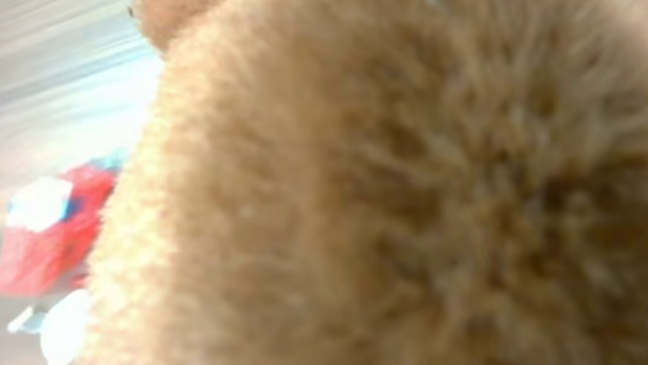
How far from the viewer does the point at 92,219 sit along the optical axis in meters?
0.383

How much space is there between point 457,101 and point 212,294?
0.137 ft

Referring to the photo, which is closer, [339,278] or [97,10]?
[339,278]

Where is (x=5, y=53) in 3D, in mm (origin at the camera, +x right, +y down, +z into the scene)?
(-340, -139, 522)

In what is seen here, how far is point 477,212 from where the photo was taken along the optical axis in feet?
0.200

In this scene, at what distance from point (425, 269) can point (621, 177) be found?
2.8 centimetres

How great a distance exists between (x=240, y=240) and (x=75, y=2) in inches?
20.28

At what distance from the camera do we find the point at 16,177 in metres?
0.492

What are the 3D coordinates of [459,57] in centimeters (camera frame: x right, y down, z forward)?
(1.9, -1.7, 6.4)

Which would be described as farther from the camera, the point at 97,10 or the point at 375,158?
the point at 97,10

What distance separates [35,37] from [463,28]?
0.556 metres

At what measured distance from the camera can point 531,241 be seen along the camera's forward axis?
5.9 cm

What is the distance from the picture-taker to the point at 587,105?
0.199 feet

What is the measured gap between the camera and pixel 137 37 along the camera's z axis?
0.438 meters

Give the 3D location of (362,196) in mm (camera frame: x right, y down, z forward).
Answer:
(5, 2, 63)

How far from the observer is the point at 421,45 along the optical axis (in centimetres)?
6.5

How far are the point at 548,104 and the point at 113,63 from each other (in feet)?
1.507

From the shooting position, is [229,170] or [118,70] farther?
[118,70]

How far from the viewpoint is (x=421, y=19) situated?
0.214 feet

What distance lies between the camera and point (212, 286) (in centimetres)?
6.4
